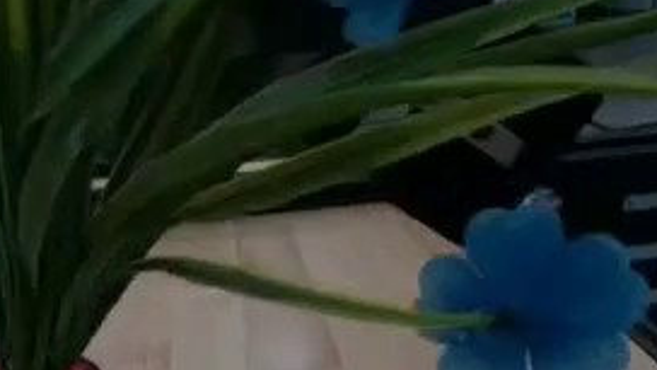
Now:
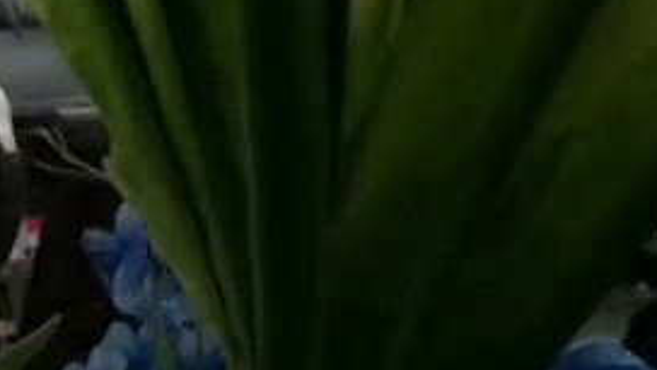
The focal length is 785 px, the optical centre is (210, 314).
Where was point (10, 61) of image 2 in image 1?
out of view
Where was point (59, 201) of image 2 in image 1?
out of view
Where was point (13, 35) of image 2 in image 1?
out of view
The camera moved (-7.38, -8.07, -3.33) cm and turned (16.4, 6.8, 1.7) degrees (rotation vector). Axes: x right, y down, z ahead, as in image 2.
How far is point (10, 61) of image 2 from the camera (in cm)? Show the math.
In image 1: out of view, so can't triangulate
Estimated depth ≈ 435.6 cm
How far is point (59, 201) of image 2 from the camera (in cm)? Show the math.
In image 1: out of view, so can't triangulate
Estimated depth ≈ 48.5 cm
